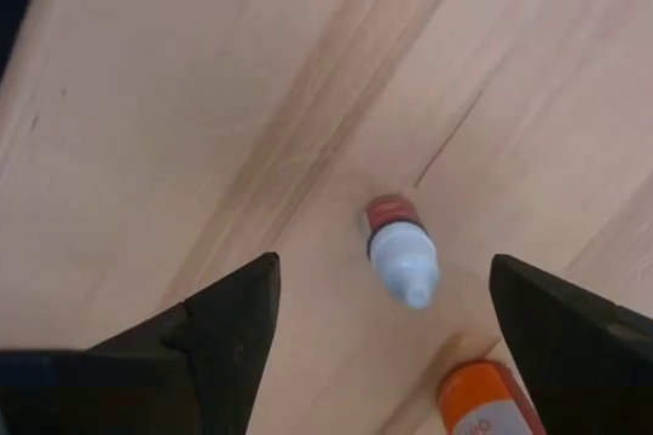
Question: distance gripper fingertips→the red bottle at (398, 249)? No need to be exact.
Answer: Roughly 1 cm

